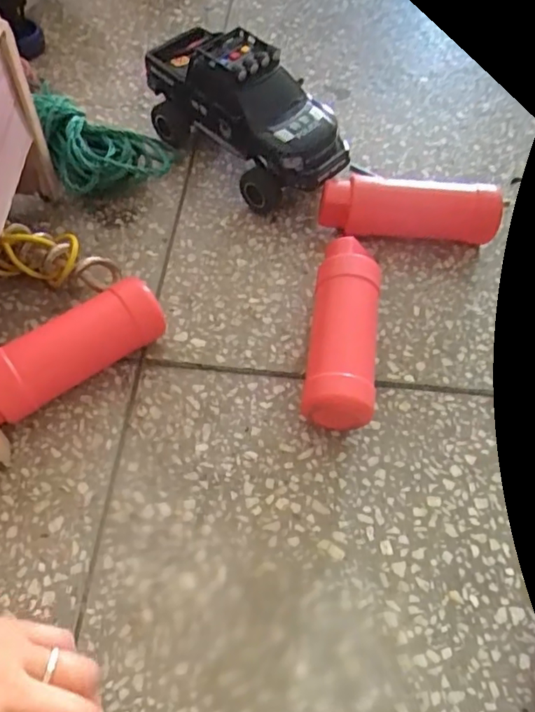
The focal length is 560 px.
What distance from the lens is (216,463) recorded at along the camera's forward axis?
42.3 cm

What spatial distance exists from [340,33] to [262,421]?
21.30 inches

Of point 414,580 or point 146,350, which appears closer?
point 414,580

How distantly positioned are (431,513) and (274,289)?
23.1 centimetres

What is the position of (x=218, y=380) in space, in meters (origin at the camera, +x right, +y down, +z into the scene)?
(-0.040, 0.020, 0.459)

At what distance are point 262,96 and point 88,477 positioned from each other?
358mm

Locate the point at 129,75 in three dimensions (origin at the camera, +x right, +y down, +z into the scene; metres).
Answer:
(-0.156, -0.318, 0.634)

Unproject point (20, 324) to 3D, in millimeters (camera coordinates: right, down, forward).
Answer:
(-209, -27, 474)

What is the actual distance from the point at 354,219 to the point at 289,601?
332mm

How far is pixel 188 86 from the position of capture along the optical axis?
0.533 m

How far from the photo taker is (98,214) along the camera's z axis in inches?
21.30

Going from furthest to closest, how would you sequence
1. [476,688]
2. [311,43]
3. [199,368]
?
[311,43] → [199,368] → [476,688]

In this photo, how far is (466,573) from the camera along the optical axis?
39.2 centimetres

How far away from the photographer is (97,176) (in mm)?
501

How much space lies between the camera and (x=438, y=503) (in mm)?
417

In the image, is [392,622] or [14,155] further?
[14,155]

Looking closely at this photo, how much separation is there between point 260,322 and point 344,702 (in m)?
0.288

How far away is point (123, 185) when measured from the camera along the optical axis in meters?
0.550

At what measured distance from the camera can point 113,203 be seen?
0.544 metres

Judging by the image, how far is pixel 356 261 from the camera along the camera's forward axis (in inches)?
18.22

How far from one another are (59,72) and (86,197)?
20.9 centimetres

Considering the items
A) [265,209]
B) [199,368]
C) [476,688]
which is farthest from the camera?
[265,209]
